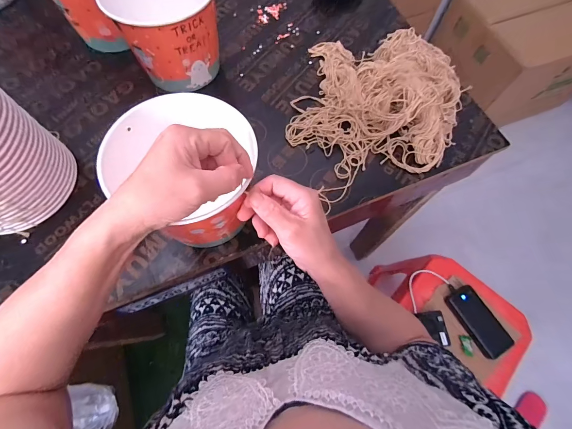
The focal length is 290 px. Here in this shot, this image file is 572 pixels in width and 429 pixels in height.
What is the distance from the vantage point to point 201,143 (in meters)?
0.240

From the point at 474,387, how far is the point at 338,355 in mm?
119

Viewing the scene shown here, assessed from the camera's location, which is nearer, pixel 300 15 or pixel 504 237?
pixel 300 15

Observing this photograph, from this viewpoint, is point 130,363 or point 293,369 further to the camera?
point 130,363

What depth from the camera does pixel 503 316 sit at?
693mm

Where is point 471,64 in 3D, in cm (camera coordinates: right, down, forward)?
(84.9, -68.7, 133.2)

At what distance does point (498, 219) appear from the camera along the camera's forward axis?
5.367 ft

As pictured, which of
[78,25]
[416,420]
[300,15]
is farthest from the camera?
[300,15]

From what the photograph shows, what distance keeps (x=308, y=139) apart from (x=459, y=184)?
1.501m

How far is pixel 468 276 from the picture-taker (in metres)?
0.741

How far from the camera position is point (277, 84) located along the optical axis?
1.747 ft

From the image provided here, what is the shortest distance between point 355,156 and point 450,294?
471 mm

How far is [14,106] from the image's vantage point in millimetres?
375

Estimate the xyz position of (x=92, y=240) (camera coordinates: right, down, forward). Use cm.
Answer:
(-14.9, 2.0, 22.4)

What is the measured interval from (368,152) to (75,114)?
0.497 metres

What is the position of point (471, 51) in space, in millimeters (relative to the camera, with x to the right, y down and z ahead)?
(854, -753, 1339)

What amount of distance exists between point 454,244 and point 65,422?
1916mm

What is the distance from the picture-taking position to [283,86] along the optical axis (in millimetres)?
529

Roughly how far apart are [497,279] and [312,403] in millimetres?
1956

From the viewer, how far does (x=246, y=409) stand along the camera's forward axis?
0.237 meters

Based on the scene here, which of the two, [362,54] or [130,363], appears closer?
[362,54]

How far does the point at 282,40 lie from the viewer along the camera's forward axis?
57.3 centimetres

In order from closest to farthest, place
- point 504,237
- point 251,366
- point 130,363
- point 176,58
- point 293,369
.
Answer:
point 293,369
point 251,366
point 176,58
point 130,363
point 504,237
